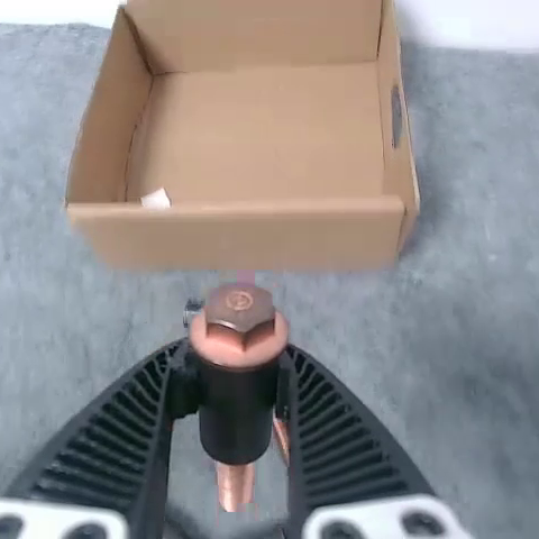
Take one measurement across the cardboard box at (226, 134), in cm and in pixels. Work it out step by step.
Real size ≈ 19.9 cm
Edges: (80, 134), (408, 134)
Size in pixels = 408 - 80 = 328 px
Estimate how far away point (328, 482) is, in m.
0.09
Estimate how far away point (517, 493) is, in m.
0.25
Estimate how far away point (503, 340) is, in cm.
28.9
